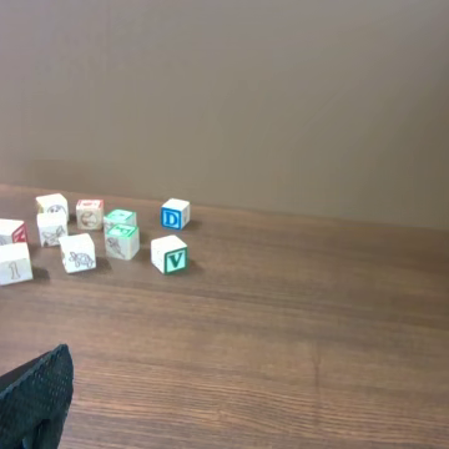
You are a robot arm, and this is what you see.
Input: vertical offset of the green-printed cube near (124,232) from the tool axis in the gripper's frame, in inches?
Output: The gripper should go 5.0 inches down.
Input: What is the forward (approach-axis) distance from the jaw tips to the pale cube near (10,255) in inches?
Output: The pale cube near (10,255): 10.8 inches.
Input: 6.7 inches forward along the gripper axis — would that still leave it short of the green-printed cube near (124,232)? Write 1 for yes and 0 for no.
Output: 1
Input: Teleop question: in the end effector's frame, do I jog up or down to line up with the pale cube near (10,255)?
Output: Go down.
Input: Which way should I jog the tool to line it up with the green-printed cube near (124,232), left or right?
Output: Left, that's it.
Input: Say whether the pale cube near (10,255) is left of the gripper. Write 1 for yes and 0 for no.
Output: 1
